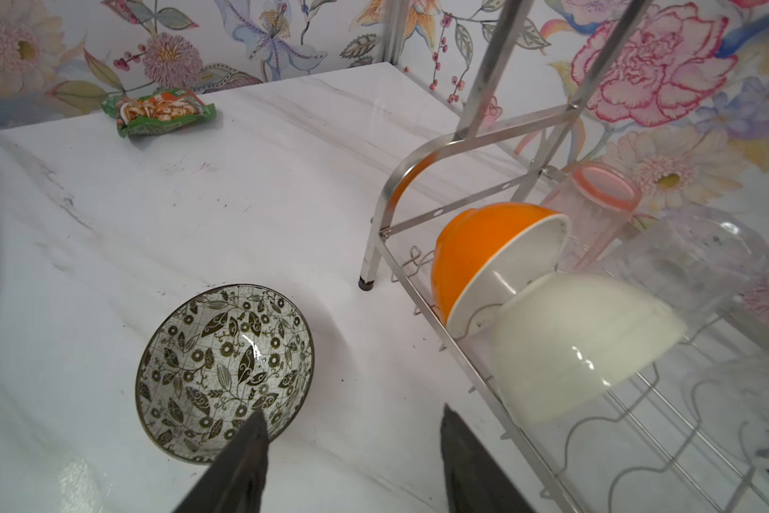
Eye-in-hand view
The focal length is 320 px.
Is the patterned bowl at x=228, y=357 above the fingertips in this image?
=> yes
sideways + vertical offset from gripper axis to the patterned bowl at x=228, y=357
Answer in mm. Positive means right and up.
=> [-100, -112]
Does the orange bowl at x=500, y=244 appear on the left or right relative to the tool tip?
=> right
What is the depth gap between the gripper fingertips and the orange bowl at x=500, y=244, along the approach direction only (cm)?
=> 11.9
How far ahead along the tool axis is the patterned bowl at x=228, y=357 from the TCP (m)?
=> 0.140
